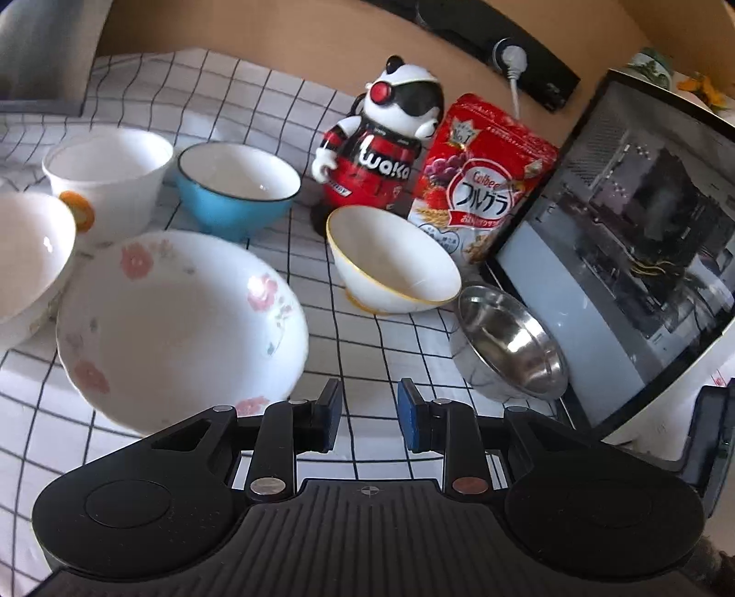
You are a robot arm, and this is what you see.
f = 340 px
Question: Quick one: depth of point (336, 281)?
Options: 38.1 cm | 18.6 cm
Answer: 38.1 cm

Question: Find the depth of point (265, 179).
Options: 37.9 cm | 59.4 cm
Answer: 37.9 cm

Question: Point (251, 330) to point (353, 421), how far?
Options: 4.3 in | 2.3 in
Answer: 4.3 in

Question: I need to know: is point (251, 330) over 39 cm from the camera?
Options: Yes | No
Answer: No

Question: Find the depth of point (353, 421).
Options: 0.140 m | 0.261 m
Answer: 0.261 m

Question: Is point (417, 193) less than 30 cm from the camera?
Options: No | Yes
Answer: No

